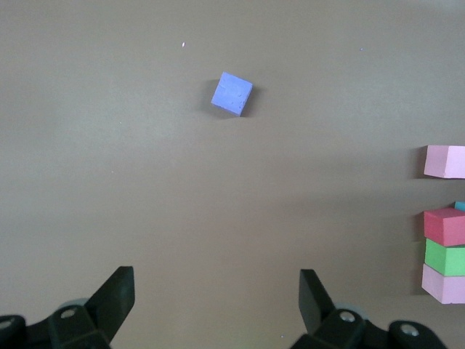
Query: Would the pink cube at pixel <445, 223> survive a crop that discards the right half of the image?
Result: no
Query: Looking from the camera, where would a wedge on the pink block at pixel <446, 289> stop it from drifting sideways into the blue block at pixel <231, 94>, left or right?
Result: left
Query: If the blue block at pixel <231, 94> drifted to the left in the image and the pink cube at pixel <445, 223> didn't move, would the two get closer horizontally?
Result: no
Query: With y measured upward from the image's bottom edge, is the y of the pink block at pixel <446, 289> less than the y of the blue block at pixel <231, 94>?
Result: yes
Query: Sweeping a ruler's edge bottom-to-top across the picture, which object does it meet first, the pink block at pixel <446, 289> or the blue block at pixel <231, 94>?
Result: the pink block
